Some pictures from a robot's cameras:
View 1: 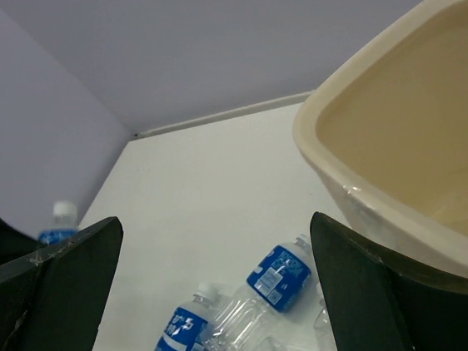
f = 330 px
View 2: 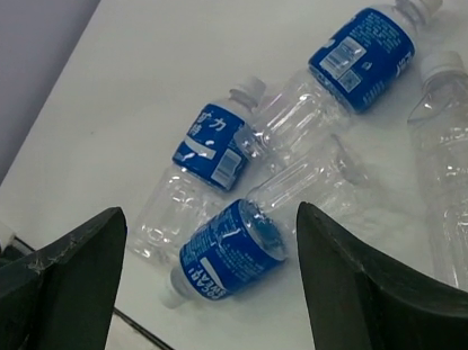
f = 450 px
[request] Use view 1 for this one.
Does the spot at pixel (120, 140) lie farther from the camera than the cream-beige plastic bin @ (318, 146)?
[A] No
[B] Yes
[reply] [B]
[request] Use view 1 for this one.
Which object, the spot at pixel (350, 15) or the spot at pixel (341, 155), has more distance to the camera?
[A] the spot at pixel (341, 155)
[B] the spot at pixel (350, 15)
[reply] [B]
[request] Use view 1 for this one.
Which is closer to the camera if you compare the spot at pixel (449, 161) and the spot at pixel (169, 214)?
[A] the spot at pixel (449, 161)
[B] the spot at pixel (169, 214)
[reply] [A]
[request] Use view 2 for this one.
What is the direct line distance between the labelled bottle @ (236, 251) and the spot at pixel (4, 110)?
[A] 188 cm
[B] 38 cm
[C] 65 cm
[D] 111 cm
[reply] [C]
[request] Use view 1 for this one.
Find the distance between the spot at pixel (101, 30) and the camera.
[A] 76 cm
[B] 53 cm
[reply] [A]
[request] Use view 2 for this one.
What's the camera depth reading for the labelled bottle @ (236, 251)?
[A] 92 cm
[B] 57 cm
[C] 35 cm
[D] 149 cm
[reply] [C]
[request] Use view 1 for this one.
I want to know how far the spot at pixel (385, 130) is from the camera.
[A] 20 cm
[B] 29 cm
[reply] [B]
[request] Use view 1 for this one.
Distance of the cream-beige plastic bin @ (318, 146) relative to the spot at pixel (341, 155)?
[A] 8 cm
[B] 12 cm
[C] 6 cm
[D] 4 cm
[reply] [C]
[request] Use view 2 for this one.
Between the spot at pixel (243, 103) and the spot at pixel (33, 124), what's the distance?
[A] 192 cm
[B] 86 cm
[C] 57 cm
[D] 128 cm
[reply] [C]
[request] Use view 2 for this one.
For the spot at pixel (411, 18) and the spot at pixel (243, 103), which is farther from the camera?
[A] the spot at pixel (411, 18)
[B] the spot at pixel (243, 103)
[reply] [B]
